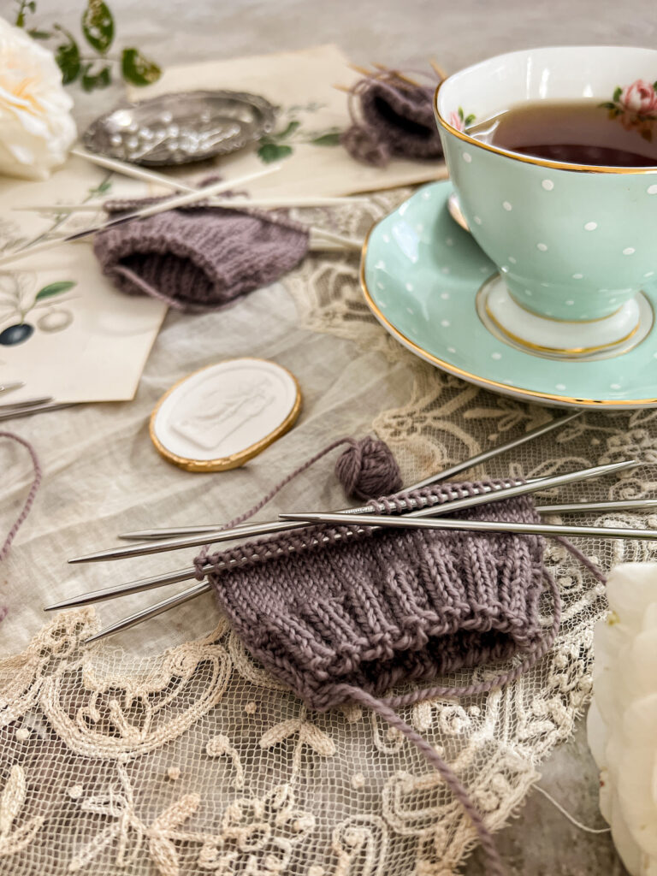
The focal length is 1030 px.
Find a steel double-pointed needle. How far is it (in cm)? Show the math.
Location: (372, 521)
Endpoints: (48, 609), (630, 464)
Apparent span = √((630 - 48)² + (609 - 464)²) = 600 px
Real span ≈ 18.0 cm
Distance from the camera = focal length × real span / apparent span = 1030 × 18.0 / 600 = 30.9 cm
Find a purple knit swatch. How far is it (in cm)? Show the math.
Location: (385, 605)
Endpoints: (232, 620), (542, 586)
Apparent span = √((542 - 232)² + (620 - 586)²) = 312 px
Real span ≈ 9.2 cm
Distance from the camera = focal length × real span / apparent span = 1030 × 9.2 / 312 = 30.4 cm
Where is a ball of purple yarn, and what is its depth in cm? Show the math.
Location: (368, 470)
Endpoints: (340, 454), (401, 486)
Apparent span = √((401 - 340)² + (486 - 454)²) = 69 px
Real span ≈ 2.2 cm
Distance from the camera = focal length × real span / apparent span = 1030 × 2.2 / 69 = 32.8 cm
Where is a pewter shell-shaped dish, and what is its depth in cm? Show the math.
Location: (181, 126)
Endpoints: (83, 140), (275, 114)
Apparent span = √((275 - 83)² + (140 - 114)²) = 194 px
Real span ≈ 10.3 cm
Distance from the camera = focal length × real span / apparent span = 1030 × 10.3 / 194 = 54.7 cm
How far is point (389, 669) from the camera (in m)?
0.299
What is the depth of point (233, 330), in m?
0.418
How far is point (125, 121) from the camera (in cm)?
56.2
